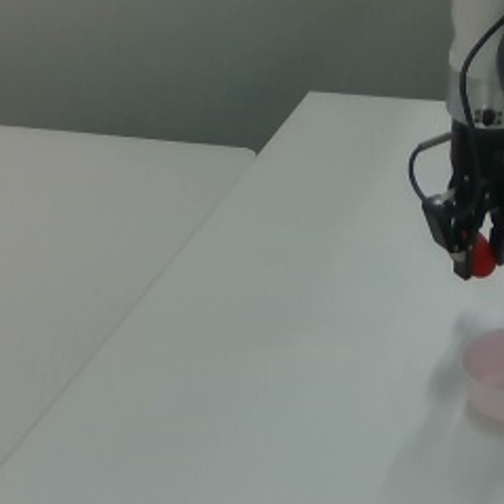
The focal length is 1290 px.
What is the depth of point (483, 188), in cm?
124.1
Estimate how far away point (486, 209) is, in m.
1.252
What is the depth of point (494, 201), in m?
1.259
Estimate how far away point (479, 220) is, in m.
1.256
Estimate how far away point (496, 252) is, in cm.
132.2
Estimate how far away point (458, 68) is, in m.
1.153
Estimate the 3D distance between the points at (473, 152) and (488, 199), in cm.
5.8
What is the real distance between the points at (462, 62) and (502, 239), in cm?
21.8
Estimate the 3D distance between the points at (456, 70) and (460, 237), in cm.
17.9
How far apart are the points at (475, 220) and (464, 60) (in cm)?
16.8
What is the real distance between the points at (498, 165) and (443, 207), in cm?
6.4
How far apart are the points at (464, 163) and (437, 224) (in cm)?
6.7
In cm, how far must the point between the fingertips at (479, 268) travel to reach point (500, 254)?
2.6
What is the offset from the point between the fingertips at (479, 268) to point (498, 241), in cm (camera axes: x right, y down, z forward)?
1.7, -2.6, -1.2
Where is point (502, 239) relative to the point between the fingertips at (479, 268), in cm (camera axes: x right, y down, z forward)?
2.0, -2.7, -2.0
